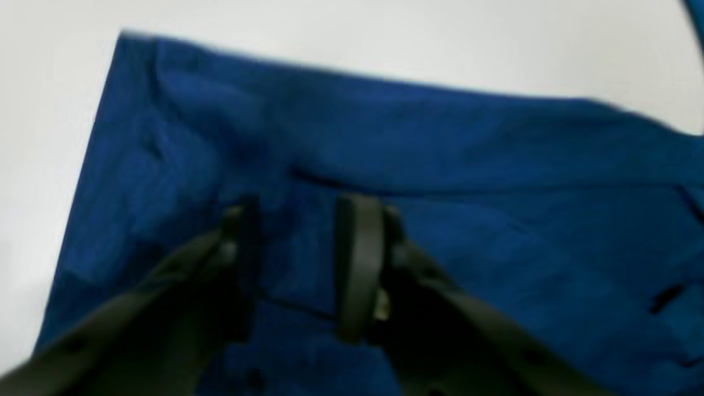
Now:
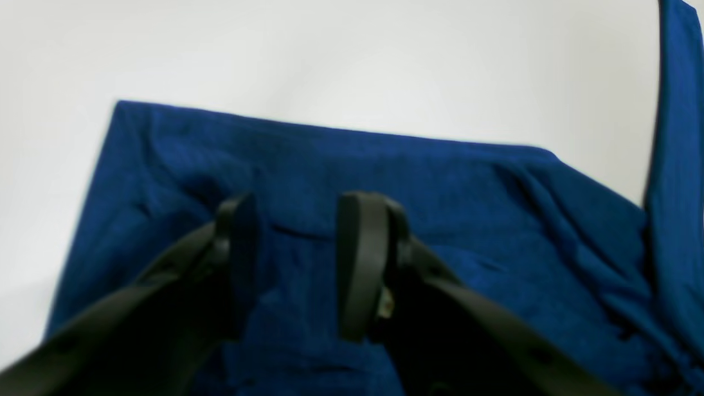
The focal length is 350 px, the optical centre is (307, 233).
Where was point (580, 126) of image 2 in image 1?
[609, 84]
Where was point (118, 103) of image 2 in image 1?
[121, 36]
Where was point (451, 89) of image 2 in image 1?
[474, 38]
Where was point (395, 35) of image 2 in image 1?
out of view
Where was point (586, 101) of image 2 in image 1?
[615, 57]
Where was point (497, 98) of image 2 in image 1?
[523, 50]
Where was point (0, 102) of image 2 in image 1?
[0, 37]
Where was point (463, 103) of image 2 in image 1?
[487, 54]
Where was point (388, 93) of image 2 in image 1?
[408, 40]
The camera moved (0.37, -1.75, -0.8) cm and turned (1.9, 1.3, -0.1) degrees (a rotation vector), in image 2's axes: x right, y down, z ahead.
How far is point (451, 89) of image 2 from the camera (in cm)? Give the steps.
Match in image 1: (474, 38)
Lens distortion: small
Corrected for the turn = (474, 38) rotated by (-1.9, -1.3, 0.1) degrees = (462, 55)
Parallax in y = 55 − 89 = -34 px
Pixels from centre = 55 − 233 = -178 px
Depth = (focal length × move down − pixels from centre × move ahead) / parallax = (350 × (-1.75) − (-178) × (-0.8)) / (-34) = (-612.5 − 142.4) / (-34) = -754.9 / (-34) = 22.2 cm
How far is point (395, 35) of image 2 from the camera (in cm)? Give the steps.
Match in image 1: out of view, so can't triangulate
Depth by eye ≈ 20.1 cm
